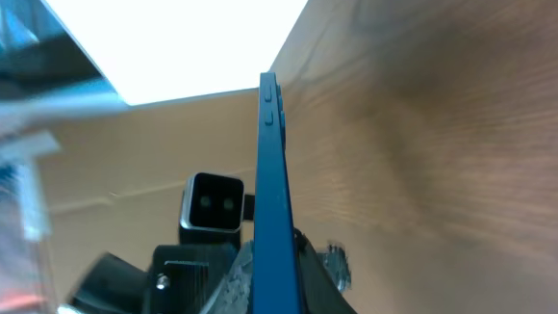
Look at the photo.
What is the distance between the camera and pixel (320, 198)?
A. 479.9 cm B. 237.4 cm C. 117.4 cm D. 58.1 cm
D

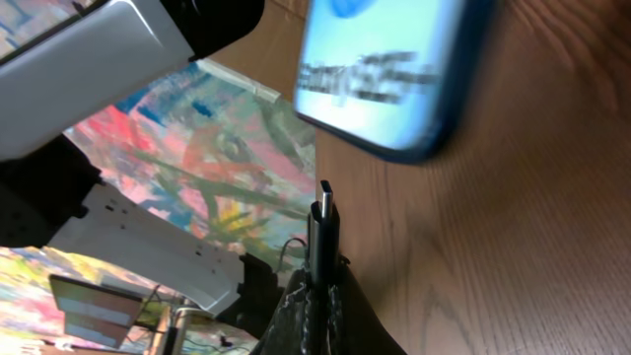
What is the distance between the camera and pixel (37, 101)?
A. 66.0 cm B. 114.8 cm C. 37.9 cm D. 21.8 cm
D

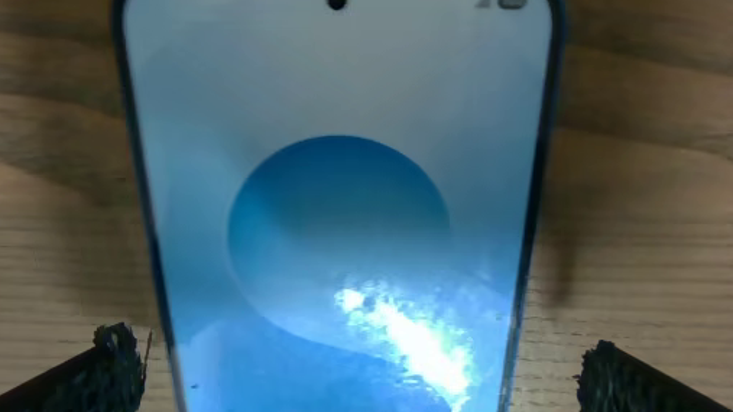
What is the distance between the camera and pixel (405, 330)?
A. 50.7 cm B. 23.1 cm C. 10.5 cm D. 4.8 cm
C

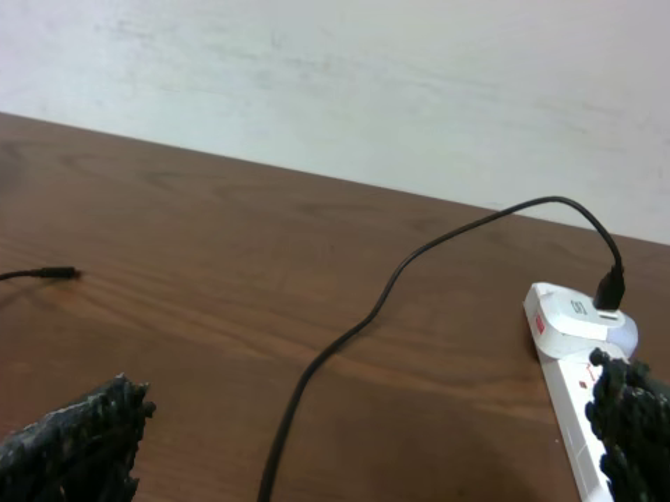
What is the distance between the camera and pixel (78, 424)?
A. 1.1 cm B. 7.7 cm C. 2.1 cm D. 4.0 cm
B

